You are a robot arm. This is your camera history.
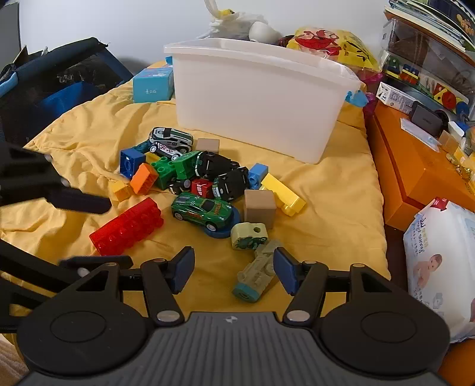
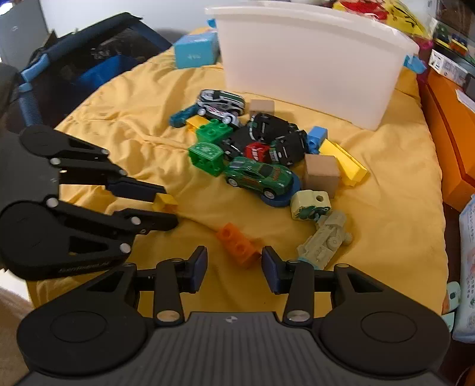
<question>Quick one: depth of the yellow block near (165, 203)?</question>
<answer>The range from the camera to the yellow block near (165, 203) is 18cm.</answer>
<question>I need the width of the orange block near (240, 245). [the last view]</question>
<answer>The orange block near (240, 245) is roughly 2cm across.</answer>
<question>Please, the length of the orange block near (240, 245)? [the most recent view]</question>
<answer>The span of the orange block near (240, 245) along its longest direction is 4cm.</answer>
